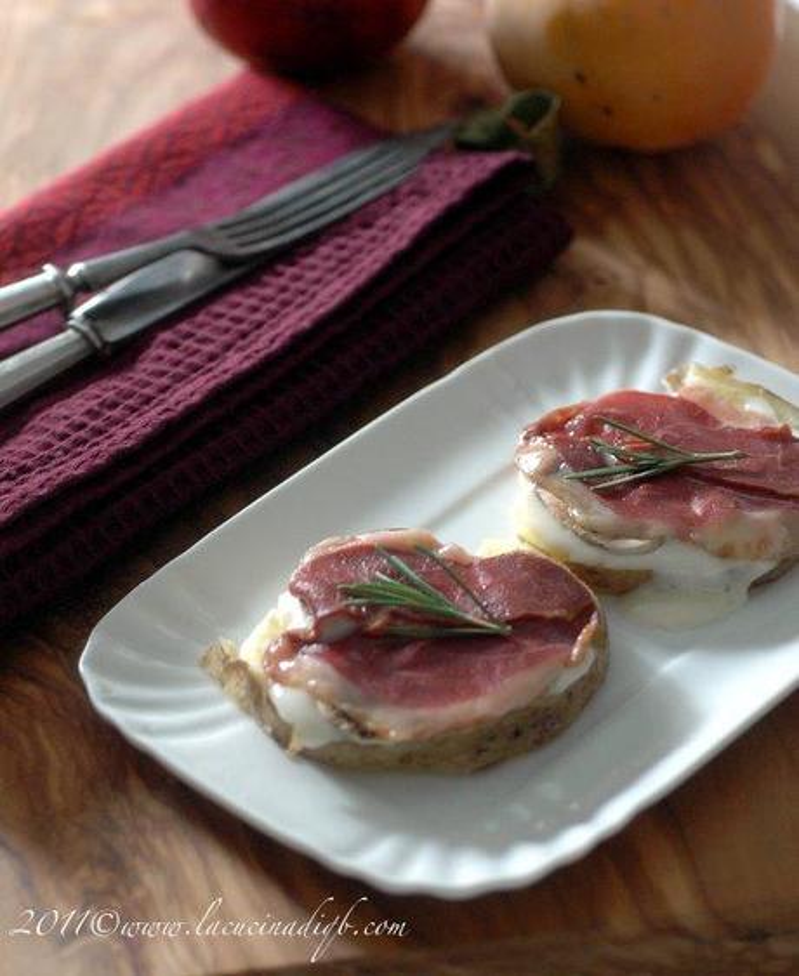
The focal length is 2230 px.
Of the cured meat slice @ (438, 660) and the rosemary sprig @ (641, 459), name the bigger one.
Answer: the cured meat slice
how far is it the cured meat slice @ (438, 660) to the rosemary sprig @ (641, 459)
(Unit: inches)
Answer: 3.0in
